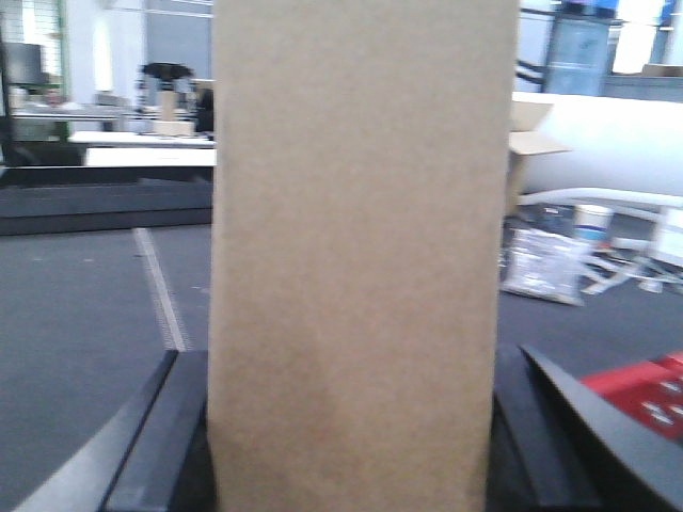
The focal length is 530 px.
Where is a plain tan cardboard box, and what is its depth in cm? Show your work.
Pixel: (364, 111)
Endpoints: (213, 253), (496, 257)
Span in pixels = sqrt((496 - 213)^2 + (257 - 253)^2) = 283 px
Real span: about 4.7 cm
Depth = focal length * real span / span in pixels = 530 * 4.7 / 283 = 8.8 cm
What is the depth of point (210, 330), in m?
0.089
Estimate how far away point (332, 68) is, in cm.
8.4
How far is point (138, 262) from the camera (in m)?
1.031
